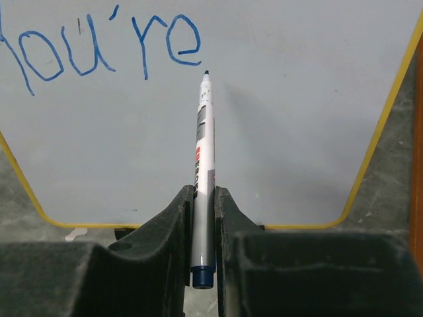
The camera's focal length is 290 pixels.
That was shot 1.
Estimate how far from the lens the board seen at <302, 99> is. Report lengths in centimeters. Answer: The z-distance from the camera to the board seen at <302, 99> is 23.0 cm.
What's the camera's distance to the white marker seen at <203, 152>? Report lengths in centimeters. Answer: The white marker seen at <203, 152> lies at roughly 15.3 cm from the camera.
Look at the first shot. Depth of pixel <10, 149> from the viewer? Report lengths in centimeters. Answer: Pixel <10, 149> lies at roughly 27.3 cm from the camera.
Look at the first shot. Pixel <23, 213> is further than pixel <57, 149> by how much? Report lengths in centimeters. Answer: Along the optical axis, pixel <23, 213> lies beyond pixel <57, 149> by 9.5 cm.
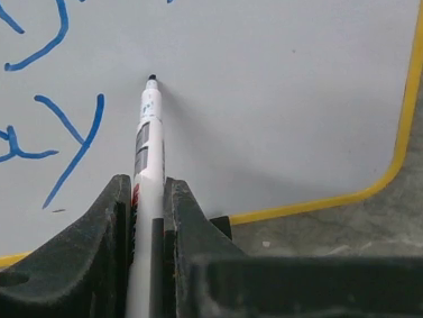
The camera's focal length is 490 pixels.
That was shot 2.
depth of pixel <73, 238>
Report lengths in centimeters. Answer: Along the camera's viewing axis, pixel <73, 238> is 9.7 cm out.
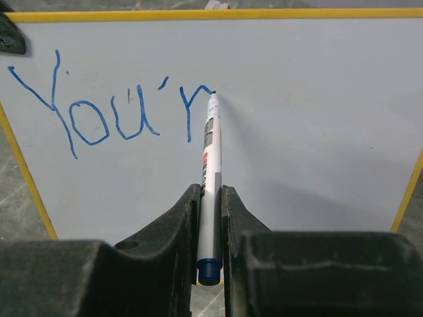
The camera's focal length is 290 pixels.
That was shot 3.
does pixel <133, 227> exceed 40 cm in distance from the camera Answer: No.
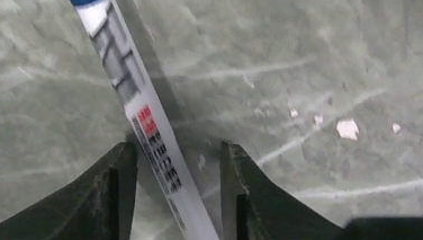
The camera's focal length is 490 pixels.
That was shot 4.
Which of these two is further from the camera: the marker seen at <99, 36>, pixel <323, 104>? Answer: Between the marker seen at <99, 36> and pixel <323, 104>, the one lying at greater depth is pixel <323, 104>.
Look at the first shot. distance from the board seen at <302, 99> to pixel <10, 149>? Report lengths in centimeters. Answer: The board seen at <302, 99> and pixel <10, 149> are 27.1 cm apart.
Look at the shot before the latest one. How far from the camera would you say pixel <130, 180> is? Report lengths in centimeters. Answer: Seen from the camera, pixel <130, 180> lies at a depth of 25.6 cm.
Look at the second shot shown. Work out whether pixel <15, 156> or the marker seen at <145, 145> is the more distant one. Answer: Between pixel <15, 156> and the marker seen at <145, 145>, the more distant from the lens is pixel <15, 156>.
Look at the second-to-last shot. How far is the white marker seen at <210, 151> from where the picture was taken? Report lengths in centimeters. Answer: The white marker seen at <210, 151> appears at a camera distance of 15.8 cm.
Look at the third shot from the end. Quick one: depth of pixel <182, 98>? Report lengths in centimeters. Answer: Measured from the camera, pixel <182, 98> is 21.0 cm away.
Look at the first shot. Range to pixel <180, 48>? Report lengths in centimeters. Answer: The estimated depth of pixel <180, 48> from the camera is 20.9 cm.
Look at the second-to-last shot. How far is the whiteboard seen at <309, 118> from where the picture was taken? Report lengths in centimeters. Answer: Along the camera's viewing axis, the whiteboard seen at <309, 118> is 21.8 cm out.
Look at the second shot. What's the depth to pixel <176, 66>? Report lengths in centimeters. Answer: Pixel <176, 66> has a depth from the camera of 20.1 cm.
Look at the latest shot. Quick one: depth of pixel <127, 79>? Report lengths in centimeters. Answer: Looking through the camera, pixel <127, 79> is about 12.8 cm away.
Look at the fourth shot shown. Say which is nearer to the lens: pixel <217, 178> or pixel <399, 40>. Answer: From the camera's viewpoint, the closer of pixel <217, 178> and pixel <399, 40> is pixel <399, 40>.
